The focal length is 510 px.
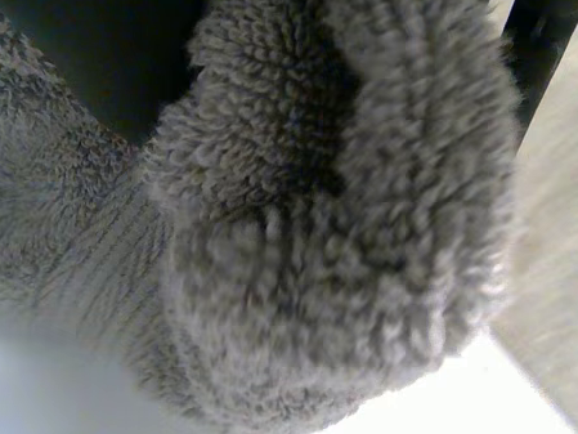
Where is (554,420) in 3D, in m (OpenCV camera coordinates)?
(0.256, 0.196, 0.487)

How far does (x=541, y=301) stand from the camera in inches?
21.21

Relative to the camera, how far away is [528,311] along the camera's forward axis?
21.47 inches

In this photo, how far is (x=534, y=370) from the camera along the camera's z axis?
21.04 inches

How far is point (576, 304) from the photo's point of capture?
52.0 centimetres

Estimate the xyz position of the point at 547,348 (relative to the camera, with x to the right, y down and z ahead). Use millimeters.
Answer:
(274, 139, 530)

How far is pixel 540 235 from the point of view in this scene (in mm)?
548

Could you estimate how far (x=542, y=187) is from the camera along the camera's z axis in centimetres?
55.1

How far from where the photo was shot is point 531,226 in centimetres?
55.4

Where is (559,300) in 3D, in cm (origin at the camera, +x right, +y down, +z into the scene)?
(28.7, 8.9, 52.9)

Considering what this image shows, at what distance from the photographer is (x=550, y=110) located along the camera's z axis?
556 mm

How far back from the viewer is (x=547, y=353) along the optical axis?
53.0 centimetres
